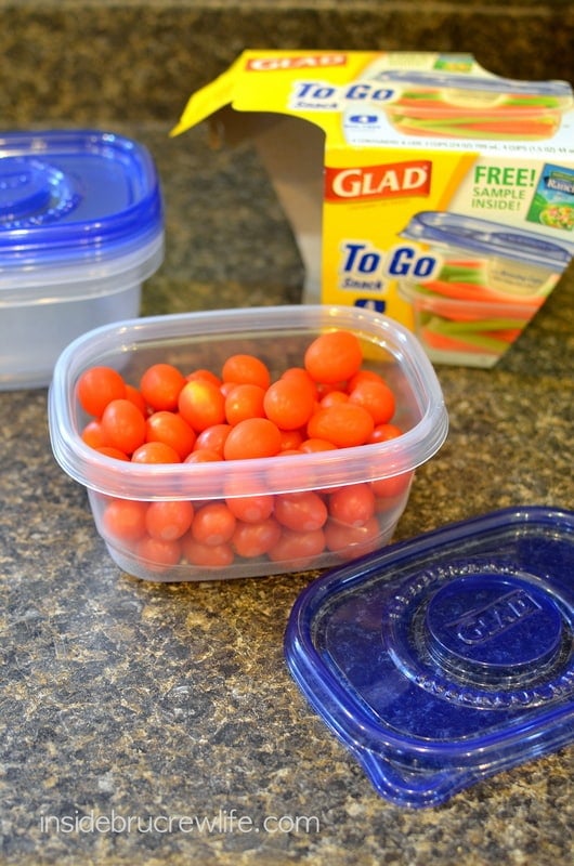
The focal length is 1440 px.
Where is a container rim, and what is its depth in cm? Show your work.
Location: (246, 471)
Edge pixels: (51, 419), (441, 403)
Span in pixels = √((441 − 51)² + (419 − 403)²) = 390 px
Actual span ≈ 15.6 cm
Distance from the camera = focal length × actual span / span in pixels = 1440 × 15.6 / 390 = 57.6 cm
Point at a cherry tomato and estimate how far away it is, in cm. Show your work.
Location: (341, 424)
Edge pixels: (307, 425), (374, 424)
Span in pixels = √((374 − 307)² + (425 − 424)²) = 67 px
Actual span ≈ 2.7 cm
Distance from the camera = focal length × actual span / span in pixels = 1440 × 2.7 / 67 = 58.0 cm
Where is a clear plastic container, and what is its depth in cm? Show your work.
Location: (250, 474)
Edge pixels: (52, 432), (445, 435)
Span in pixels = √((445 − 52)² + (435 − 432)²) = 393 px
Actual span ≈ 16.2 cm
Distance from the camera = focal length × actual span / span in pixels = 1440 × 16.2 / 393 = 59.4 cm
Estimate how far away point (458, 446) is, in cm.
66.3
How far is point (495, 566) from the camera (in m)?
0.593
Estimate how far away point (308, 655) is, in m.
0.557
